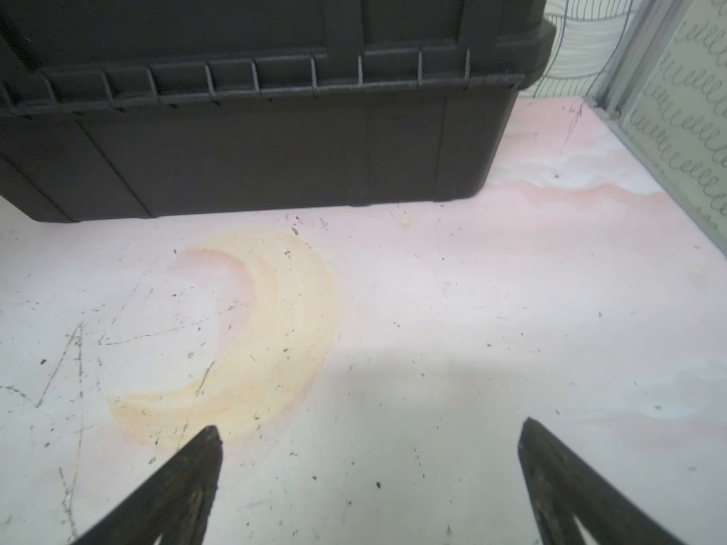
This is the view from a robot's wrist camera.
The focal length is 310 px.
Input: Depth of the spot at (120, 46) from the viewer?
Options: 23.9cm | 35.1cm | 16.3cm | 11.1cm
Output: 16.3cm
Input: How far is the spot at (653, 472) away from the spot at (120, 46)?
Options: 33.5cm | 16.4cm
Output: 33.5cm
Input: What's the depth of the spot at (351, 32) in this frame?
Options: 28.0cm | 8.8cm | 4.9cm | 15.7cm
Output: 15.7cm
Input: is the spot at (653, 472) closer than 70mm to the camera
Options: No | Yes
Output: No
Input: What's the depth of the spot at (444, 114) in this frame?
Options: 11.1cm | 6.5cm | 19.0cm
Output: 19.0cm
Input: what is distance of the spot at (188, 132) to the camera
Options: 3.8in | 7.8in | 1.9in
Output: 7.8in
